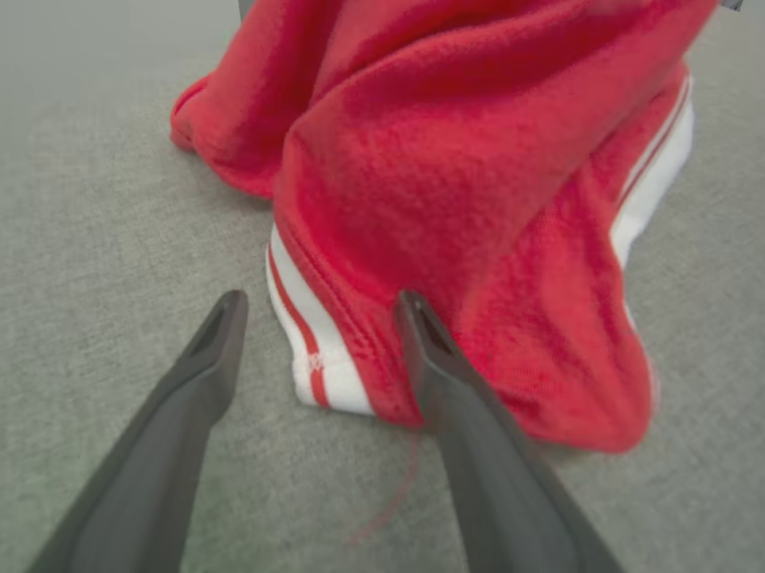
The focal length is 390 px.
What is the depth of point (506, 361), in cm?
9.3
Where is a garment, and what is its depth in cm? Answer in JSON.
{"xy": [457, 132], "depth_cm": 8.4}
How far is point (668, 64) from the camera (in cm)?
8.2
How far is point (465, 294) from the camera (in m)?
0.096
